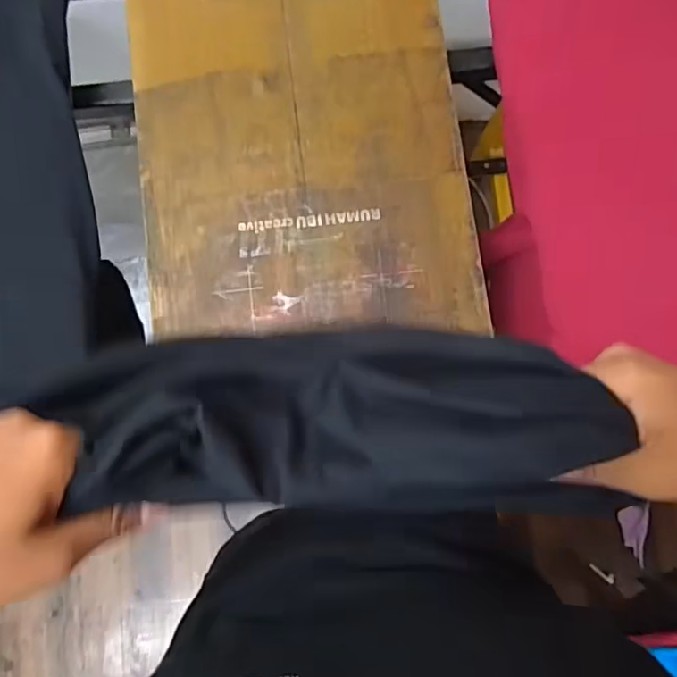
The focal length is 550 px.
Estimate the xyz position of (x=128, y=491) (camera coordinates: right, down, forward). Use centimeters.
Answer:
(-11.3, 8.2, 29.7)

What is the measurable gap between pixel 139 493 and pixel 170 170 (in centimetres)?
49.7

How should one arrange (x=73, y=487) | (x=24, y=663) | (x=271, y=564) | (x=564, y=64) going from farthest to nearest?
(x=24, y=663)
(x=564, y=64)
(x=271, y=564)
(x=73, y=487)

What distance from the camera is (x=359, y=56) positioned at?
2.300 ft

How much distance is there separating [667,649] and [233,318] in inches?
34.94

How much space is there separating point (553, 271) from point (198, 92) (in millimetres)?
506

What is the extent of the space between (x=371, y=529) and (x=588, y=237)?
467mm

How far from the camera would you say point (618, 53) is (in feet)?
2.092

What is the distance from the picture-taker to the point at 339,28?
70.7cm

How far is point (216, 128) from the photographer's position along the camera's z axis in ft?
2.287

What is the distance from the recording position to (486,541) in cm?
42.9

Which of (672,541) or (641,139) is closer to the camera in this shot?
(641,139)

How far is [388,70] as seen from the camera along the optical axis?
70.1cm

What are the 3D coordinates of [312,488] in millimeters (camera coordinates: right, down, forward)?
(-14, 80, 295)

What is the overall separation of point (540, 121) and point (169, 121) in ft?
1.517

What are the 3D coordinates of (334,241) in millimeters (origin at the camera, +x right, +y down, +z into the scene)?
(-5, -119, 676)

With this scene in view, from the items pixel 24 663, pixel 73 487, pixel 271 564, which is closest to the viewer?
pixel 73 487

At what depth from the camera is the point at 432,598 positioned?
42.9 cm

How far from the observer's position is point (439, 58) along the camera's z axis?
2.321 ft

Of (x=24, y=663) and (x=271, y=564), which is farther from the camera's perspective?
(x=24, y=663)

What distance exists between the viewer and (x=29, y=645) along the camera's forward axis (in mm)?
1416

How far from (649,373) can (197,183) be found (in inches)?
22.12

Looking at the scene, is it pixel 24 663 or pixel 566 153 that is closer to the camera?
pixel 566 153
